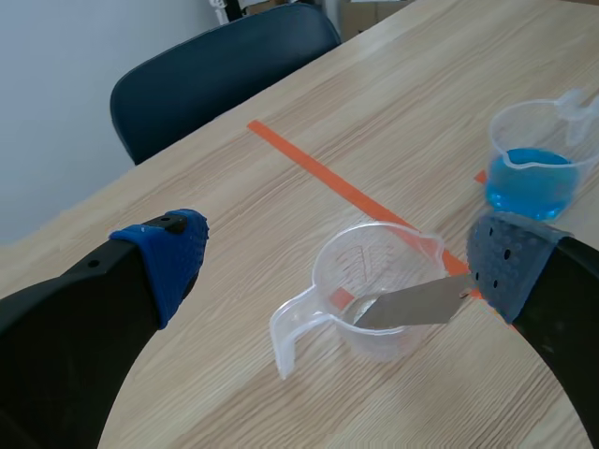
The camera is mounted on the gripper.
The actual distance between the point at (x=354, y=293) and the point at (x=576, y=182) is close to 21.6 cm.
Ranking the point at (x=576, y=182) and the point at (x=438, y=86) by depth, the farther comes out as the point at (x=438, y=86).
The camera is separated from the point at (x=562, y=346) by 8.3 cm.
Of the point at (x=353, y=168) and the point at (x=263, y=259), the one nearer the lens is the point at (x=263, y=259).
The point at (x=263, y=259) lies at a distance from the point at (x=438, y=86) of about 37.2 cm.
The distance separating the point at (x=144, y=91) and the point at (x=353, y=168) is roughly 39.7 cm.
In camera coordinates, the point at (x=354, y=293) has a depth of 35.3 cm.
